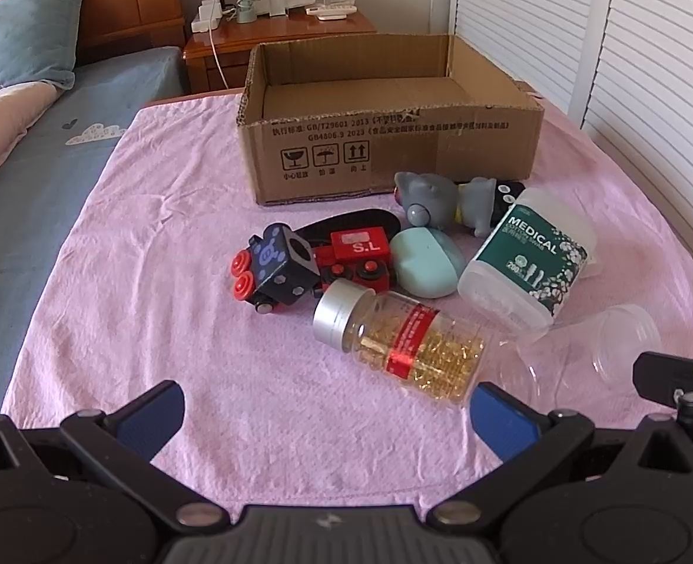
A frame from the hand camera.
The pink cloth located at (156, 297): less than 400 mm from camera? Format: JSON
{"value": true}

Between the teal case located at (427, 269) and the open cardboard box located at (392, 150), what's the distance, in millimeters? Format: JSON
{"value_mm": 111}

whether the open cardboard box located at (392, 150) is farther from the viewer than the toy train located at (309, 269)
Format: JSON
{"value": true}

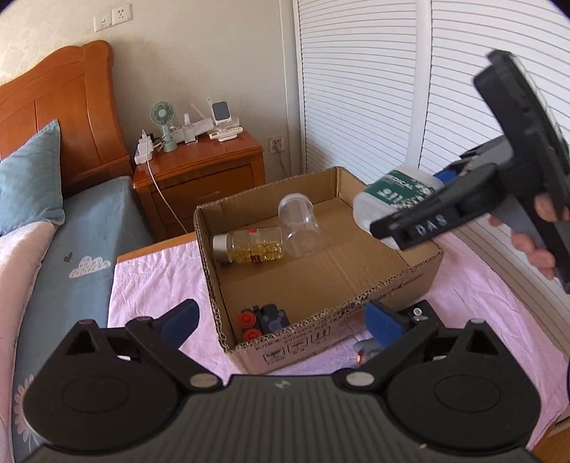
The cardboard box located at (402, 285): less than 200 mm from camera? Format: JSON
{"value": false}

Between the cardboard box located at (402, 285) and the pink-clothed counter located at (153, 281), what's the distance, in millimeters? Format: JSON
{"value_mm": 340}

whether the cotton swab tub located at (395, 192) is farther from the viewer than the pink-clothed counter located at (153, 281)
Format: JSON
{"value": false}

